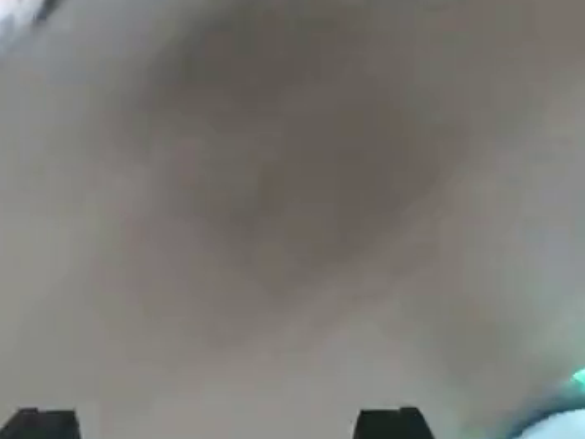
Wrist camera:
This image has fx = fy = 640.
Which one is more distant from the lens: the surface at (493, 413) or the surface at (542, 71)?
surface at (493, 413)
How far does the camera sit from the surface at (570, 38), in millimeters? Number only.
450
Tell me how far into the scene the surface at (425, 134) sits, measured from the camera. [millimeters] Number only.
460
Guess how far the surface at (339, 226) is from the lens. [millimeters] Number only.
480
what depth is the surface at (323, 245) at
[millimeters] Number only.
485
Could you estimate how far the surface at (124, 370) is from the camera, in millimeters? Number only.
498
